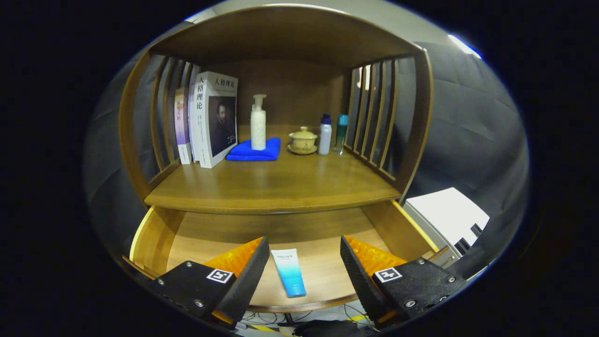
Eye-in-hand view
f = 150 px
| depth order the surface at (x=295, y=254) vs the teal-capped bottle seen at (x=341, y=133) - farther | teal-capped bottle seen at (x=341, y=133) |
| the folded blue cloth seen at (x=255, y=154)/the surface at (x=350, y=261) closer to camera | surface at (x=350, y=261) |
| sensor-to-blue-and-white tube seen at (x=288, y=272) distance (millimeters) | 211 |
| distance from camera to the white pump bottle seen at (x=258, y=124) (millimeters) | 376 |
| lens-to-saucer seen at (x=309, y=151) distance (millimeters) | 425 |
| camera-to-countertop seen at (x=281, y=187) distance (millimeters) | 274 |
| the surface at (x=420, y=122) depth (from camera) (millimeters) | 200 |
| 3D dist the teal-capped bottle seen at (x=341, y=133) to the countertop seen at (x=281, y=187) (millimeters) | 293 |
